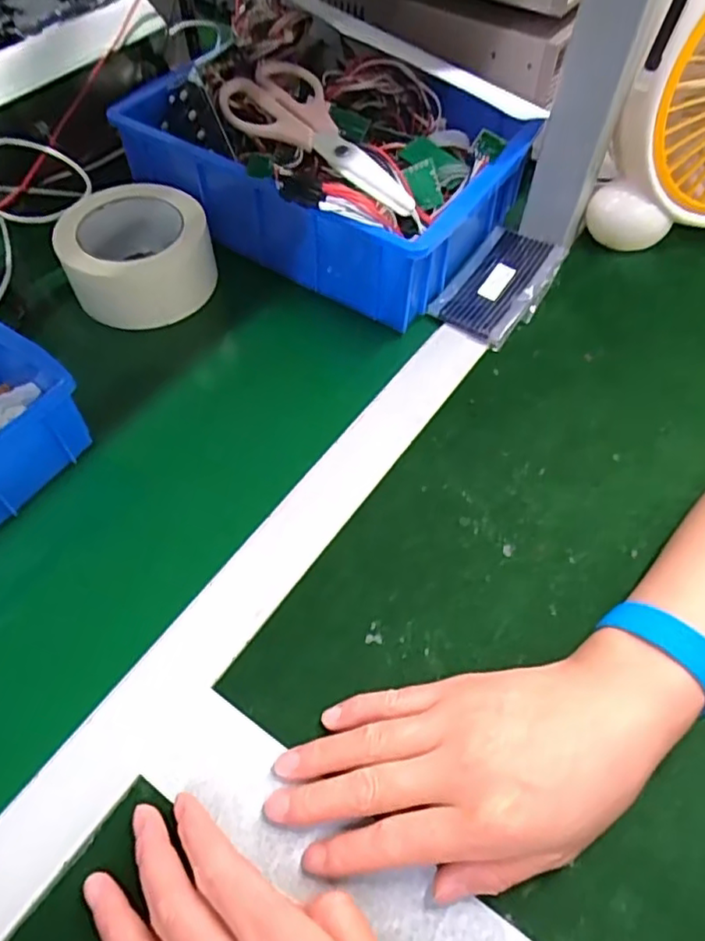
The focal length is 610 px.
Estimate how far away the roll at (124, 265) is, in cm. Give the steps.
Edge pixels: (56, 257), (215, 257)
True span ≈ 12.4 cm
Span in the image = 215 - 56 = 159 px
Distance from the camera = focal length × true span / span in the image = 610 × 12.4 / 159 = 47.6 cm
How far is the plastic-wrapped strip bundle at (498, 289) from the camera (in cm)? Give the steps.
Edge pixels: (527, 237), (469, 335)
True span ≈ 9.0 cm
Span in the image = √((527 - 469)² + (335 - 237)²) = 114 px
Distance from the camera = focal length × true span / span in the image = 610 × 9.0 / 114 = 48.2 cm
